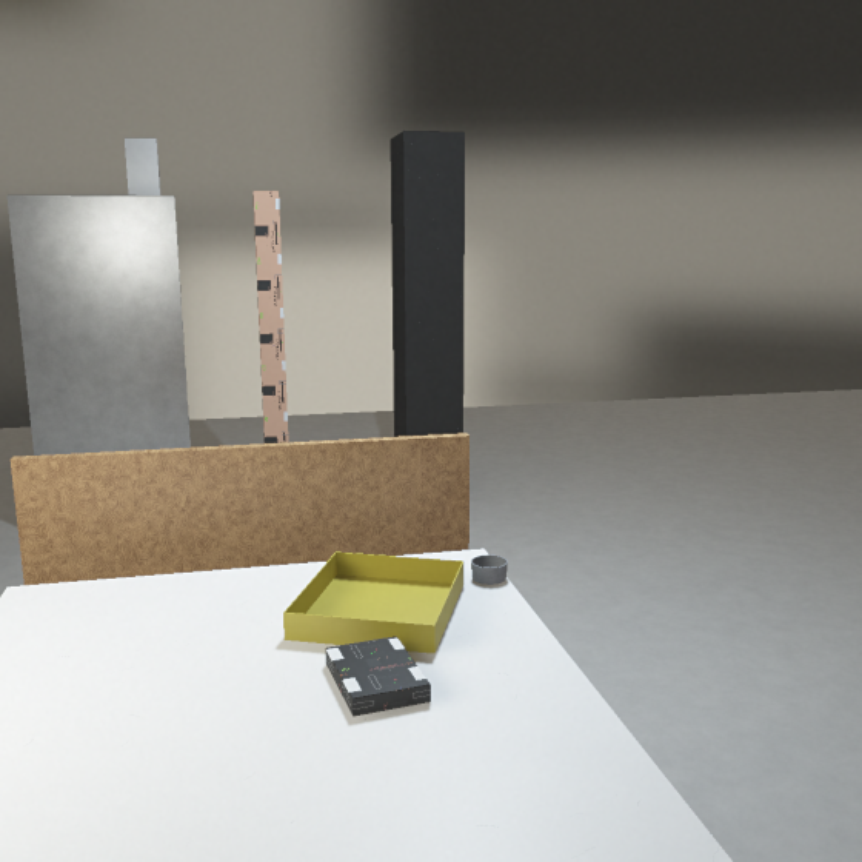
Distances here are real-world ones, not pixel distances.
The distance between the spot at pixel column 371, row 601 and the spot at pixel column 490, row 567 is 19.5 centimetres.
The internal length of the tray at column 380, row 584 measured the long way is 20.6 centimetres.
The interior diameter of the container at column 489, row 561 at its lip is 4.8 centimetres.
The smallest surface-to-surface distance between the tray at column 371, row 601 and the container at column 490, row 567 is 1.8 centimetres.
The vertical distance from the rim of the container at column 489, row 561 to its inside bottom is 2.3 centimetres.
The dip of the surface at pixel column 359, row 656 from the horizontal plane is 0°.
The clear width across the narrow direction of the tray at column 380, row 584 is 18.1 centimetres.
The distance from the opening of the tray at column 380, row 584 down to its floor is 3.4 centimetres.
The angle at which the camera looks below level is 13°.
